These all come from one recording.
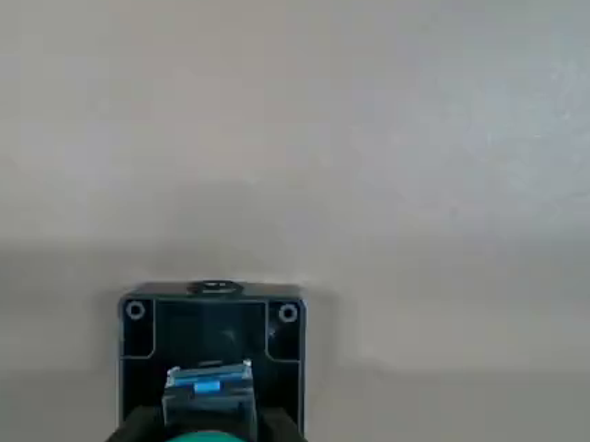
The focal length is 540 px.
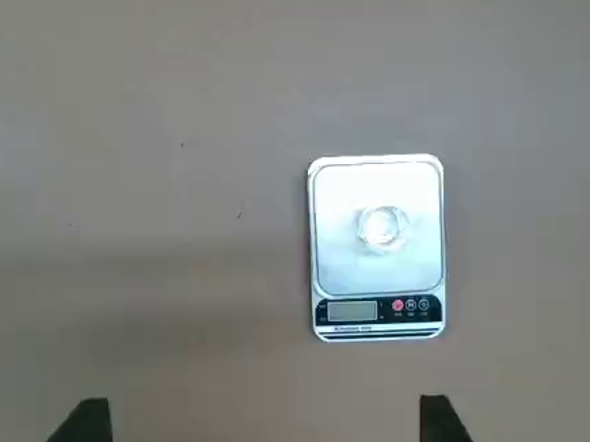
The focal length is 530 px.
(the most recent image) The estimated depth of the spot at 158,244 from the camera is 59.2 centimeters.
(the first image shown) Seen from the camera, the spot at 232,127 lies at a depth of 23.3 centimeters.
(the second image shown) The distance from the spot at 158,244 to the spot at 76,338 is 14.3 centimeters.
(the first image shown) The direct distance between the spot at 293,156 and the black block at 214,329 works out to 8.2 centimeters.
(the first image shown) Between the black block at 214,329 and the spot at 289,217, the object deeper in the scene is the spot at 289,217.
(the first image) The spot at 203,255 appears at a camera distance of 23.4 centimeters.
